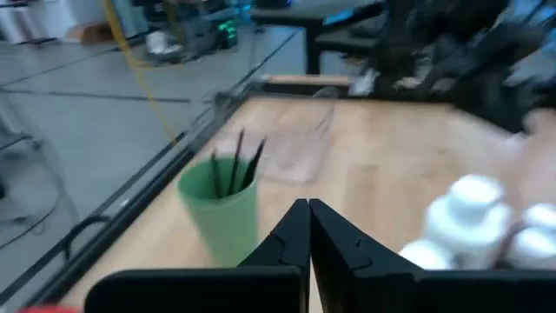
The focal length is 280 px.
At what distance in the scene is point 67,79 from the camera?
3772mm

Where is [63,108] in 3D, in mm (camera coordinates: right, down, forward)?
(-2327, -550, 2992)

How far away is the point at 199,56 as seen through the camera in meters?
4.336

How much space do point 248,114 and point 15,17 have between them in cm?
600.6

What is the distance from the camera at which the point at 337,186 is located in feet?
1.510

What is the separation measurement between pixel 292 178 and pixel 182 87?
315.4 centimetres

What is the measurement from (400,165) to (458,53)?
0.632 ft

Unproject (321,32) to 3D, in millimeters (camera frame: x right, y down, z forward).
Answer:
(161, -501, 1108)

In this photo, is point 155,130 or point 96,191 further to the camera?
point 155,130

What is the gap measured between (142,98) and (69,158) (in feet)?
3.724

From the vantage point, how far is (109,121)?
267.4 centimetres

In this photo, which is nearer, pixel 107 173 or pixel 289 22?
pixel 289 22

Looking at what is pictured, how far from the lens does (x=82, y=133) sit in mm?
2489

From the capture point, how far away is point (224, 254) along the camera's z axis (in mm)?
329

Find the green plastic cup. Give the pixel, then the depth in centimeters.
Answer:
(221, 209), 27.8 centimeters

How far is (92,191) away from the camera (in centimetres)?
182.6

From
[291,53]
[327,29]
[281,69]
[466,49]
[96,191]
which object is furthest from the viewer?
[291,53]

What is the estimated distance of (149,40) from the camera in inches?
162.06
